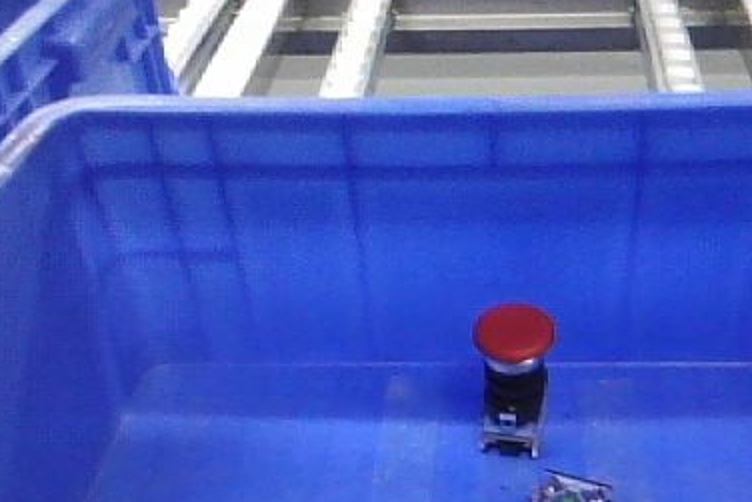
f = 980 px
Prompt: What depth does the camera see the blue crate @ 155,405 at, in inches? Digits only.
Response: 21.1

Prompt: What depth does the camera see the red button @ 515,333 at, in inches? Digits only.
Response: 18.1

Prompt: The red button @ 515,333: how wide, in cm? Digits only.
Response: 3.7

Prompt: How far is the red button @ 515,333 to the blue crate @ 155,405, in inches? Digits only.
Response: 8.3

